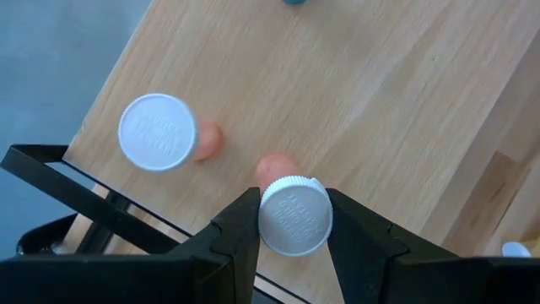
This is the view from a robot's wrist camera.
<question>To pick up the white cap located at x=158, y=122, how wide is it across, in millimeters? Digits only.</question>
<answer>27</answer>
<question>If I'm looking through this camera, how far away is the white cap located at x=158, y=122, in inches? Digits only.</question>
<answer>4</answer>
